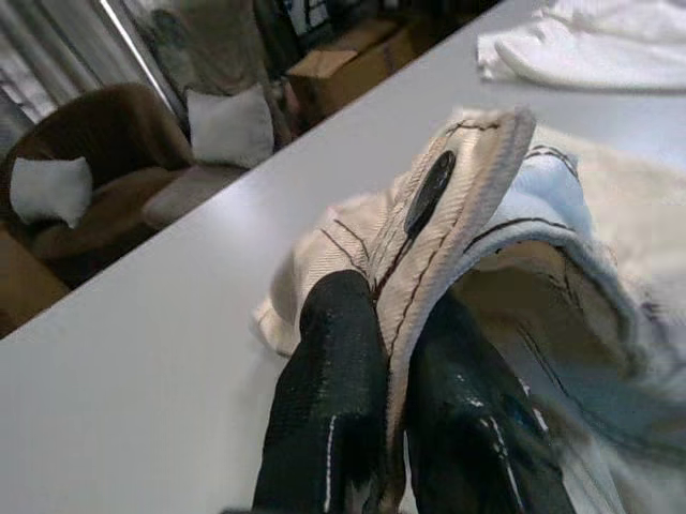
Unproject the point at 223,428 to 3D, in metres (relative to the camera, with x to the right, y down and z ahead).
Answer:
(-0.084, 0.121, 0.300)

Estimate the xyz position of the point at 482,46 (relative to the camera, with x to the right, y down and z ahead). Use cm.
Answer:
(20.9, -31.7, 65.6)

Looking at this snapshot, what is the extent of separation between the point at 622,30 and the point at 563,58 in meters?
0.072

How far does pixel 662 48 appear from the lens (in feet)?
1.552

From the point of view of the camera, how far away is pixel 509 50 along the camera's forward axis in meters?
0.565

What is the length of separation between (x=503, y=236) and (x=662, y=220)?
31.9 centimetres

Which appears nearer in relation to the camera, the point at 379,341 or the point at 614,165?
the point at 379,341

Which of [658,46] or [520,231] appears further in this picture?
[658,46]

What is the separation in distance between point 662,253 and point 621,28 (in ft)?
1.246

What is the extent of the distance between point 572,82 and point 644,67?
0.069 m

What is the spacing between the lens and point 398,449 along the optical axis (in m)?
0.065

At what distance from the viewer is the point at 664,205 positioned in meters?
0.328

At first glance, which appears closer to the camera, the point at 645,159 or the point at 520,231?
the point at 520,231

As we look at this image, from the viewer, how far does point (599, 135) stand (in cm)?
42.5

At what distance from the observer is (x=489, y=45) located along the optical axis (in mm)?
652

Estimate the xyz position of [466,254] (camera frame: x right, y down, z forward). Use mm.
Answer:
(20, 0, 70)

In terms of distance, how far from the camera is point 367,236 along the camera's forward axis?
124mm

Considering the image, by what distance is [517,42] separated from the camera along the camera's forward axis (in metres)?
0.628

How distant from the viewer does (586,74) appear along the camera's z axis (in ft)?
1.626

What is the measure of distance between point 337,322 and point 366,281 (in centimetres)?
1.6

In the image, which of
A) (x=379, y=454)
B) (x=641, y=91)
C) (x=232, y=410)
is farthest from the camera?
(x=641, y=91)

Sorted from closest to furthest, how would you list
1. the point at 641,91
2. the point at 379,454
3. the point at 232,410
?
the point at 379,454 → the point at 232,410 → the point at 641,91
